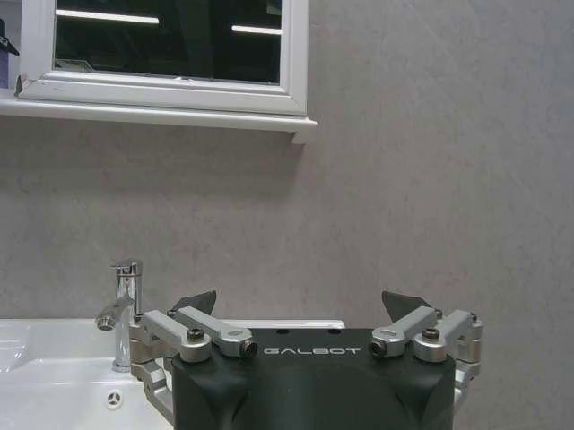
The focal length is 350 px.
<question>Which one is deeper in the image, the surface at (31, 365) or the surface at (568, 243)?</question>
<answer>The surface at (568, 243).</answer>
<question>Does the surface at (318, 235) sit beyond the 400 millimetres mark from the camera? (Y/N)</question>
<answer>Y.</answer>
<question>Let me know the depth of the surface at (360, 168).</question>
<answer>~730 millimetres.</answer>
